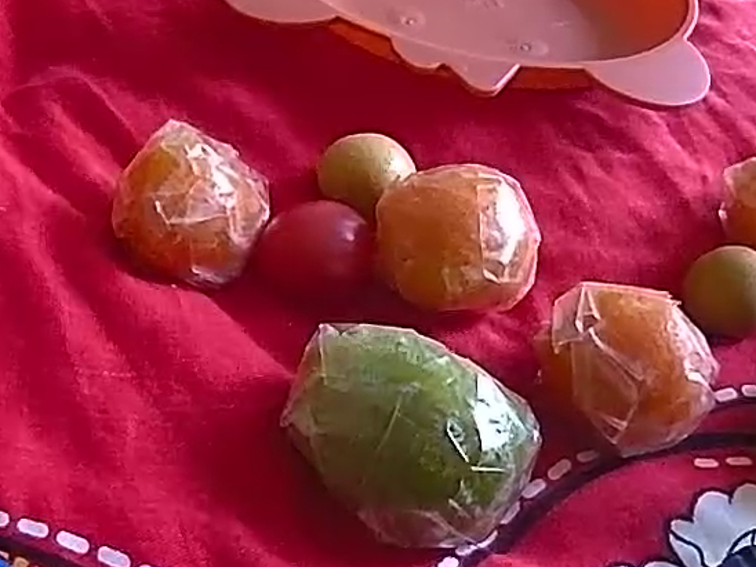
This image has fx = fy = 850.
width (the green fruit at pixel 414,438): 51 mm.
